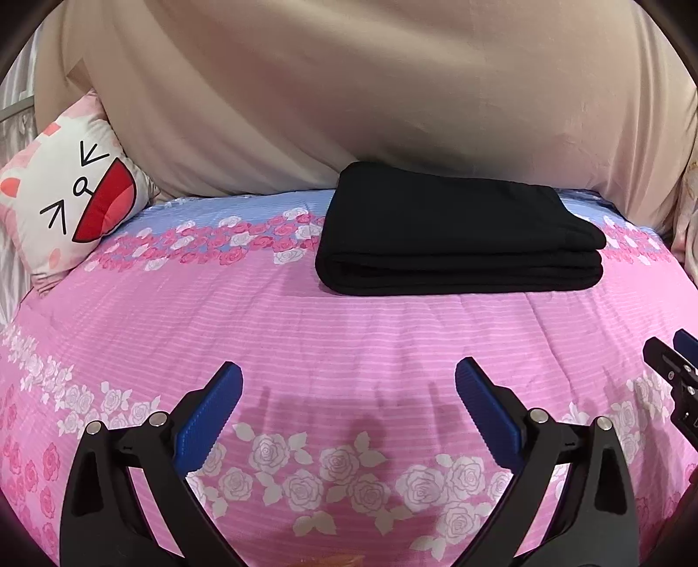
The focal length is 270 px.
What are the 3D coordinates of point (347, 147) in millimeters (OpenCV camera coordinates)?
(1, -196, 348)

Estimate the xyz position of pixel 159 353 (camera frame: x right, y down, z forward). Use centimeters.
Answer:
(-15.2, 5.4, 17.5)

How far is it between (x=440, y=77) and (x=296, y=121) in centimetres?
19.8

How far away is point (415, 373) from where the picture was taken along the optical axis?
0.514ft

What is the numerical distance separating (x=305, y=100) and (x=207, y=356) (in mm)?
315

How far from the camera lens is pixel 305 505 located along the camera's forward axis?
9.6 cm

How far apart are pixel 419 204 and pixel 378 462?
0.733 ft

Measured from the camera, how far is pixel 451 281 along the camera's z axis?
208 mm

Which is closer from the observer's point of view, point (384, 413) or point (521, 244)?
point (384, 413)

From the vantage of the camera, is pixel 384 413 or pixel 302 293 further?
pixel 302 293

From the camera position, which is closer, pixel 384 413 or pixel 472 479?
pixel 472 479

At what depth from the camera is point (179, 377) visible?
0.518 feet

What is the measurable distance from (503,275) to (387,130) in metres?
0.236

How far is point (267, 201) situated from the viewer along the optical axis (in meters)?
0.412

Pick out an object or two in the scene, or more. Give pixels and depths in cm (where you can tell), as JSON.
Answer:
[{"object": "white cat-face cushion", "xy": [65, 201]}, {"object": "black pants", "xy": [458, 230], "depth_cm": 20.9}, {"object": "pink floral bed cover", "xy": [305, 331], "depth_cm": 19.1}, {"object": "beige sheet", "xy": [371, 96], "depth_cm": 26.9}]

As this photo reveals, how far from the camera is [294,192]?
0.427 m

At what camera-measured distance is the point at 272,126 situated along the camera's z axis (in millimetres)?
329

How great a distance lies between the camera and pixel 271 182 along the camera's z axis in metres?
0.412
